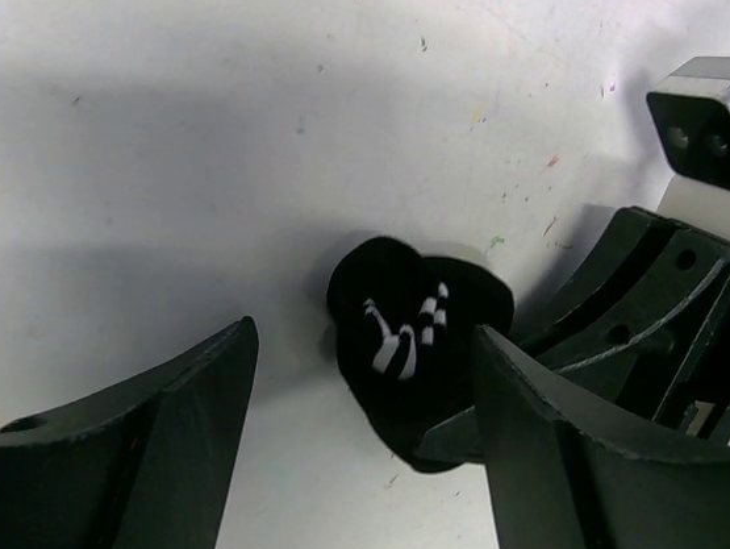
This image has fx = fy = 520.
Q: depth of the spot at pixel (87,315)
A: 0.129 m
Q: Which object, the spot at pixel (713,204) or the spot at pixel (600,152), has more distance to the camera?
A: The spot at pixel (600,152)
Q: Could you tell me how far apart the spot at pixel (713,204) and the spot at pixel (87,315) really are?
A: 0.210 m
